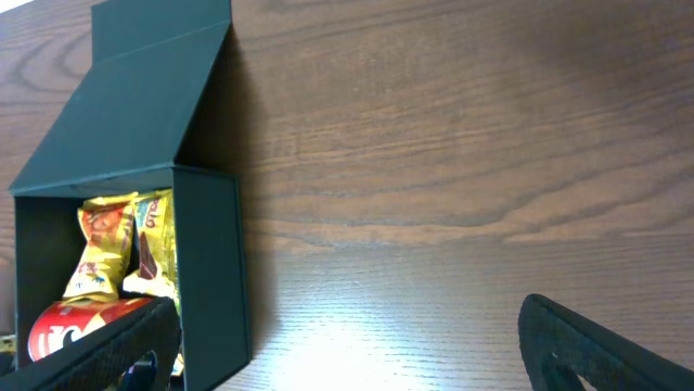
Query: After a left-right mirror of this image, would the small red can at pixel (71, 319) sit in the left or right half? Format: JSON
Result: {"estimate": "right"}
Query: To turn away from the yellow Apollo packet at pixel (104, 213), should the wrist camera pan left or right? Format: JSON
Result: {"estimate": "right"}
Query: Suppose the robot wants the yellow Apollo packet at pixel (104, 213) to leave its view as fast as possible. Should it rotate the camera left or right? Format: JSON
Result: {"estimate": "right"}
